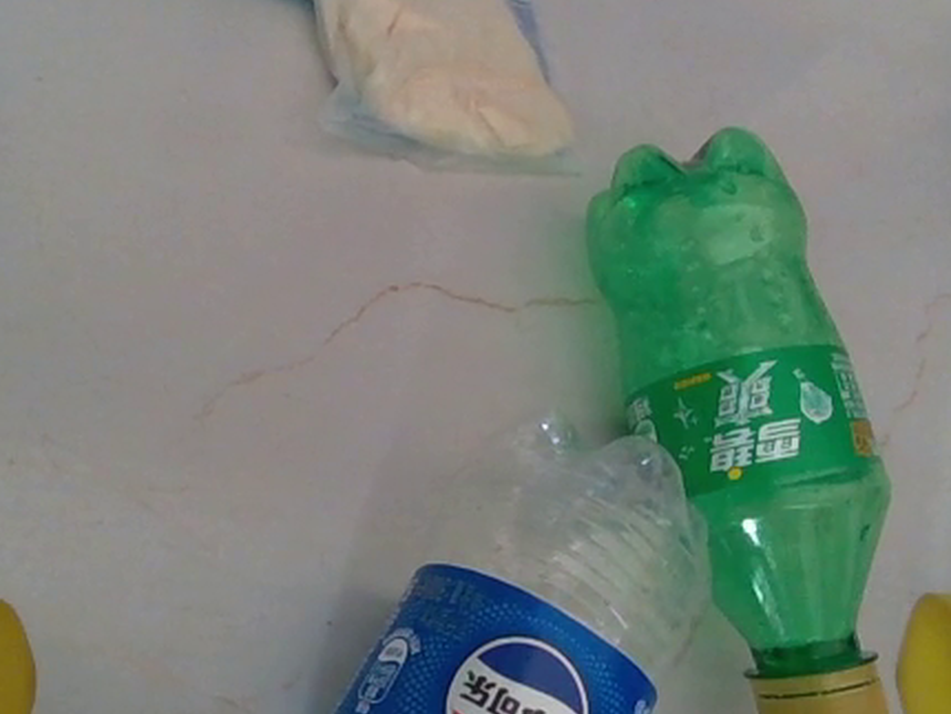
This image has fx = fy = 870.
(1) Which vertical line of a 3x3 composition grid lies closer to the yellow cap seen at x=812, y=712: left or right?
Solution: right
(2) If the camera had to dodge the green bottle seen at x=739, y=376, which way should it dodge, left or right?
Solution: left
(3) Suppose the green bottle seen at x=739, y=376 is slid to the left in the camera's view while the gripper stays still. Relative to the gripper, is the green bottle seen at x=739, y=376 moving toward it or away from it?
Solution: toward it
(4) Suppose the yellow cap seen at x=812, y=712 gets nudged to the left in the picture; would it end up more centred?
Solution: yes
